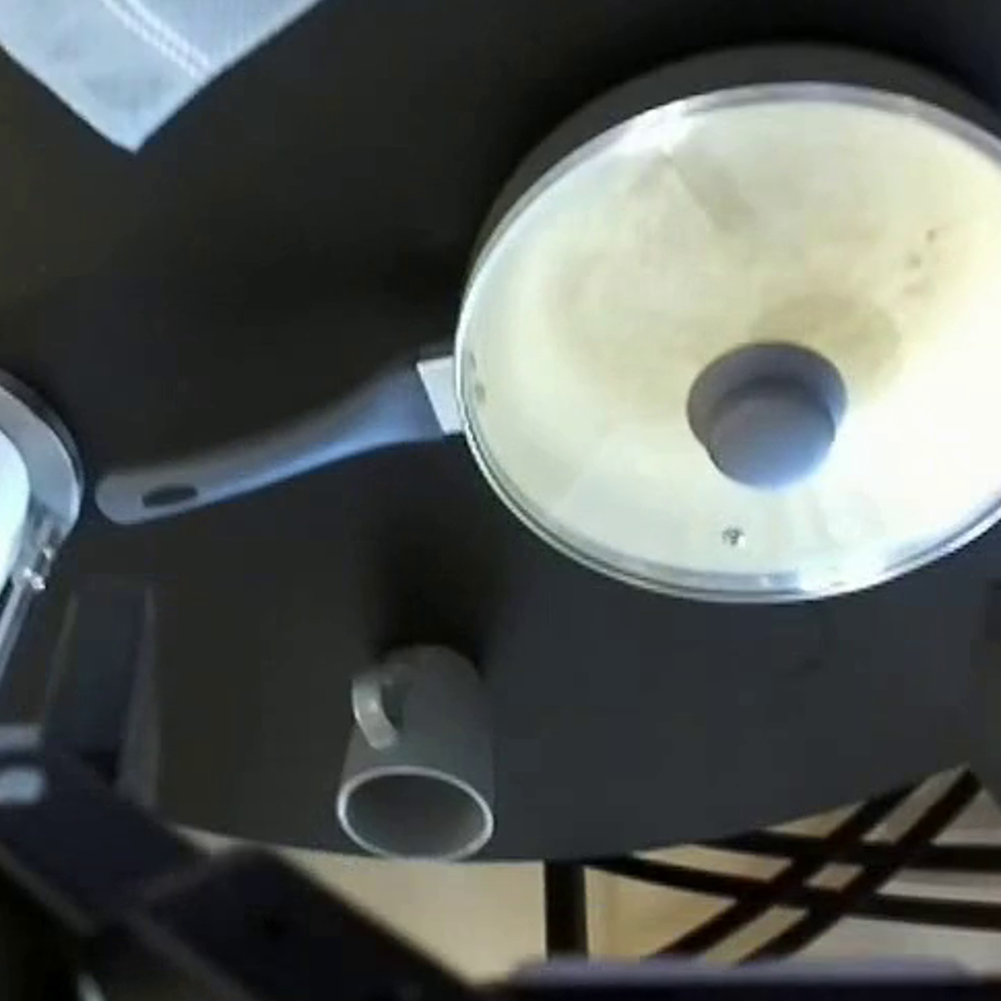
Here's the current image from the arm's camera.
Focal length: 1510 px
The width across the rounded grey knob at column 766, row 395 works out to 59 millimetres.
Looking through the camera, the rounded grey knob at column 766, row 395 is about 616 millimetres away.
